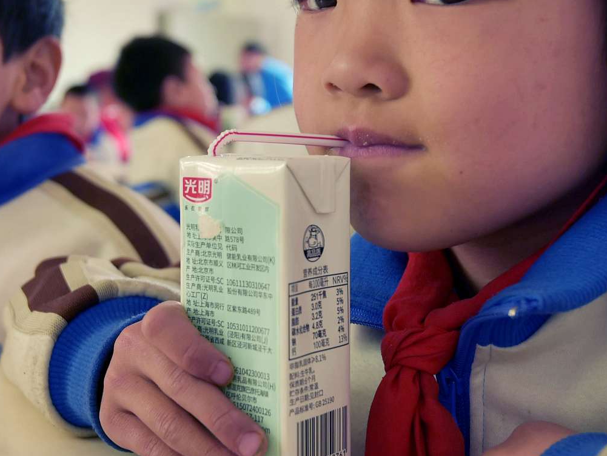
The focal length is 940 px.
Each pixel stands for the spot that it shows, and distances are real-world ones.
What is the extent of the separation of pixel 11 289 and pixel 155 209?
23 centimetres

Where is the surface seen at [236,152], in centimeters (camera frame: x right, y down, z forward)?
(-4, -5, 56)

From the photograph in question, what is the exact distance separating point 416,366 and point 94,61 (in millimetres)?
7056

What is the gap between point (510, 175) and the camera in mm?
602

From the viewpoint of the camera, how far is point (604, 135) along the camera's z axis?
646mm

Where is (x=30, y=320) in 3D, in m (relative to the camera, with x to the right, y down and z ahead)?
(-0.22, 0.07, 0.74)

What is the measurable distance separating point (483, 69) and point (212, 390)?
9.8 inches

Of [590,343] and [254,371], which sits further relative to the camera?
[590,343]

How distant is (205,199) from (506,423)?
0.26 meters

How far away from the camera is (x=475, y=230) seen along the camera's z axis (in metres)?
0.62

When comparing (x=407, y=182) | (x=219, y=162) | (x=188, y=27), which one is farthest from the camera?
(x=188, y=27)

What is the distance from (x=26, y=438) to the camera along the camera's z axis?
663mm

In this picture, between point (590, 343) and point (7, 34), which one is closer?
point (590, 343)

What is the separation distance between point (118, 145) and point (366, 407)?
16.5ft

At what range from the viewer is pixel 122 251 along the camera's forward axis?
1170 millimetres

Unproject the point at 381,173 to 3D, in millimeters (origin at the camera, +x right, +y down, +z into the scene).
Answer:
(48, -35, 603)

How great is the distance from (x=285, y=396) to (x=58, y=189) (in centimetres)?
81

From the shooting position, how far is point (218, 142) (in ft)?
1.81

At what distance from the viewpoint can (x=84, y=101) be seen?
5619 mm

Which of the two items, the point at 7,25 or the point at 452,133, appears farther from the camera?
the point at 7,25

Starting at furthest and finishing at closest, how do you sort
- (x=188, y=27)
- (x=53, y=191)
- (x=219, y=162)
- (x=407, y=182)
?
(x=188, y=27)
(x=53, y=191)
(x=407, y=182)
(x=219, y=162)

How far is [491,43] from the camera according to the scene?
0.58 m

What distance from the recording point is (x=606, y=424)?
1.99ft
